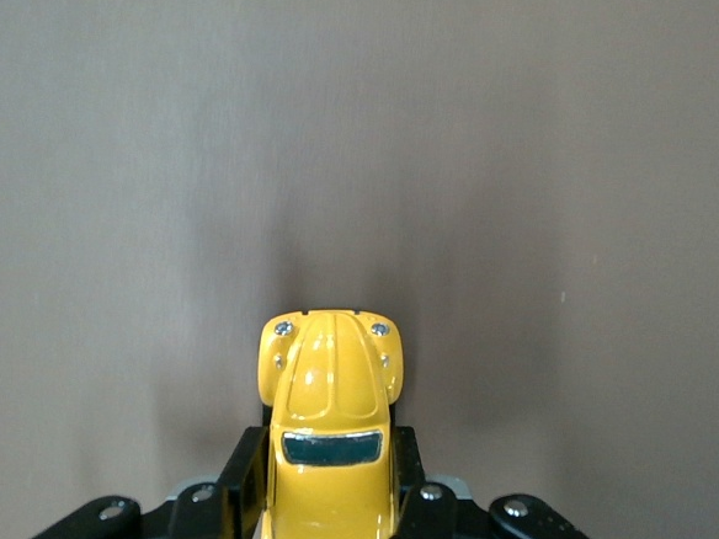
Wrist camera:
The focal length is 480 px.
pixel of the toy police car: not in the image
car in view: true
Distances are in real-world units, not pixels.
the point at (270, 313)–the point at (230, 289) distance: 16 mm
